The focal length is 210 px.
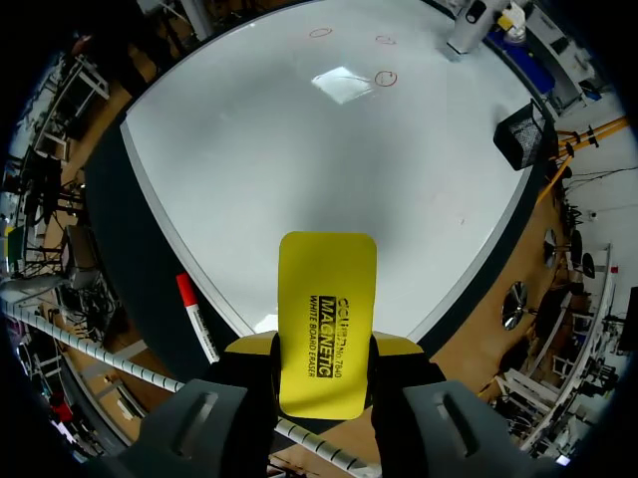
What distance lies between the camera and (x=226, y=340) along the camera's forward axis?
8.05 inches

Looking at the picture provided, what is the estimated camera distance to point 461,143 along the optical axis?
22.2 centimetres

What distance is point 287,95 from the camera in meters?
0.212

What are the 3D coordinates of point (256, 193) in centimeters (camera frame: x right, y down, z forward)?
(-7.0, -5.2, 20.7)

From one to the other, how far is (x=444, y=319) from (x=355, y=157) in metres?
0.219

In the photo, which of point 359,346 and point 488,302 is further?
point 488,302

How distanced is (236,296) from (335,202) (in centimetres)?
14.2

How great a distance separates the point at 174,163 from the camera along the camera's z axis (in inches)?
8.00

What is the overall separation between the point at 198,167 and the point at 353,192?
18.2 cm

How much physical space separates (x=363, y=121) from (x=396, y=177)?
0.078m

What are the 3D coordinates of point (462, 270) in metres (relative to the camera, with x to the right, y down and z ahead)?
(0.169, 0.033, 0.217)

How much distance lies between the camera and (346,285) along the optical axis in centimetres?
9.4

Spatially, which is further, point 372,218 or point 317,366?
point 372,218

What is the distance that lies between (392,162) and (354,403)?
22.5 cm

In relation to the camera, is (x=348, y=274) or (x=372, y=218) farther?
(x=372, y=218)

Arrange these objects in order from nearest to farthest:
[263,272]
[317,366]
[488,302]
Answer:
[317,366] → [263,272] → [488,302]

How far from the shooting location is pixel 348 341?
0.089 metres

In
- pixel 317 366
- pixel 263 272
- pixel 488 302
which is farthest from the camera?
pixel 488 302

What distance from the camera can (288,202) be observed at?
8.19 inches

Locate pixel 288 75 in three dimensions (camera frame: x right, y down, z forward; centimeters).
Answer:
(-4.8, -22.8, 21.4)

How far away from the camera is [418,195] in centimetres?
21.5

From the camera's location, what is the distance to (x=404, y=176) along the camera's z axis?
8.47 inches

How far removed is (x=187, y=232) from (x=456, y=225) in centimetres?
31.3
